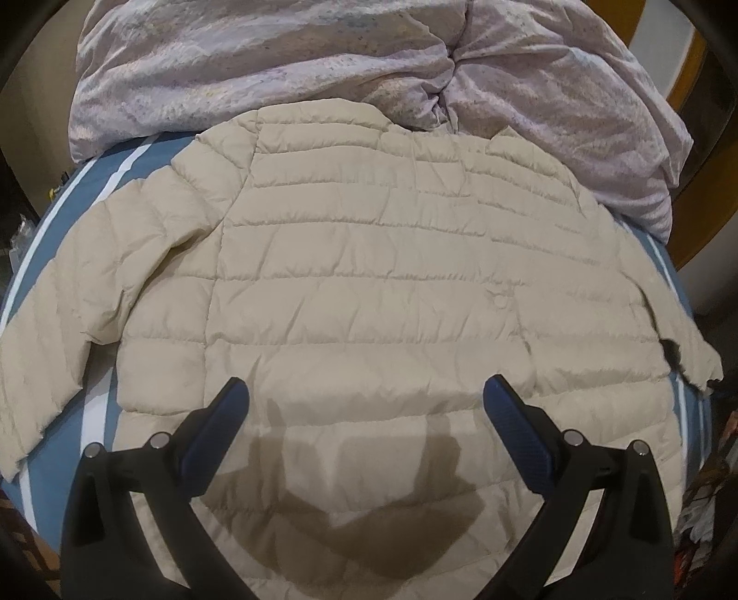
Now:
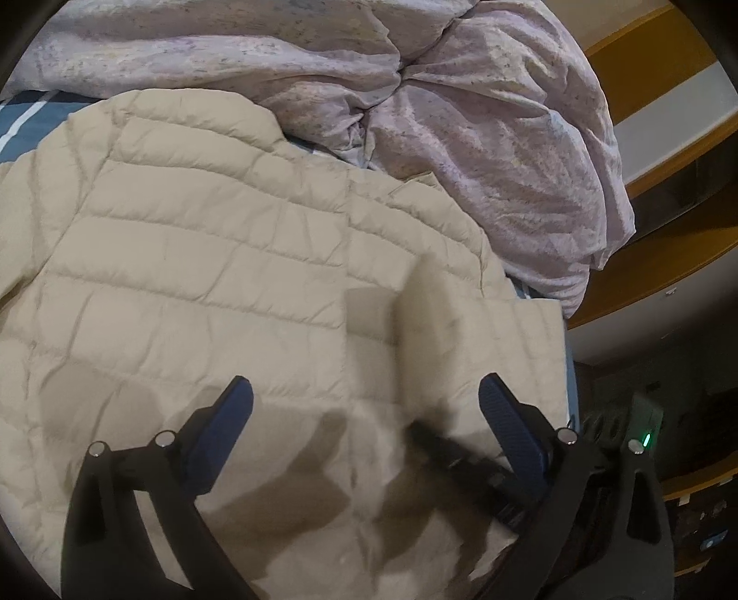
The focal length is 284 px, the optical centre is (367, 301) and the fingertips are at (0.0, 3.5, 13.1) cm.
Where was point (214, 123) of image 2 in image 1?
[336, 118]
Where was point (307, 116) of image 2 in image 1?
[399, 105]
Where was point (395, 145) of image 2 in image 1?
[473, 112]
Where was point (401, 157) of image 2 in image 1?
[481, 120]
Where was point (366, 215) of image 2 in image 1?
[474, 162]
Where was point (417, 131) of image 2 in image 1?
[484, 97]
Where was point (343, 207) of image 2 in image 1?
[456, 157]
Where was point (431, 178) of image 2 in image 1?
[510, 131]
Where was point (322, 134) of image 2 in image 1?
[415, 116]
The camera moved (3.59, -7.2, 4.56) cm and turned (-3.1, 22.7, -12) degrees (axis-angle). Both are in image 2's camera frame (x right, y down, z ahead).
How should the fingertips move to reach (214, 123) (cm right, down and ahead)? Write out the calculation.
In image 1: (336, 118)
Lens distortion: too large to triangulate
Depth by eye: about 16.2 cm
Right of the camera: about -11.7 cm
Down from the camera: about -13.6 cm
From the fingertips = (right, down, depth) - fingertips = (-11.7, -13.6, 16.2) - (0.0, 3.5, 13.1) = (-11.7, -17.1, 3.1) cm
Between the fingers? no
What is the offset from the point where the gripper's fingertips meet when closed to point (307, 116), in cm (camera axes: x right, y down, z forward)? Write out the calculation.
In image 1: (399, 105)
Lens distortion: too large to triangulate
Depth by eye: about 22.6 cm
Right of the camera: about -5.8 cm
Down from the camera: about -17.7 cm
From the fingertips = (right, down, depth) - fingertips = (-5.8, -17.7, 22.6) - (0.0, 3.5, 13.1) = (-5.8, -21.2, 9.5) cm
Between the fingers? no
